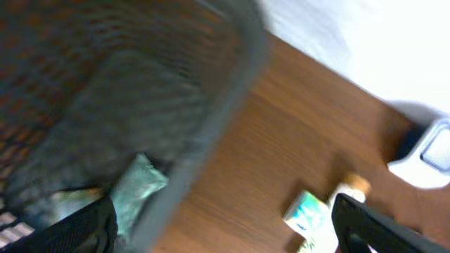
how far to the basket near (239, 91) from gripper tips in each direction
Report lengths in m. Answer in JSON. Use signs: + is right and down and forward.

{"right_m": 0.01, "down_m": -0.01, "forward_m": 0.12}

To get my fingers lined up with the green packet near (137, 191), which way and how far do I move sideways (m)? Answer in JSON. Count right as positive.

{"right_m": -0.14}

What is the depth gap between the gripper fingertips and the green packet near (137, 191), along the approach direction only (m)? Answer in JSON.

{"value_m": 0.21}

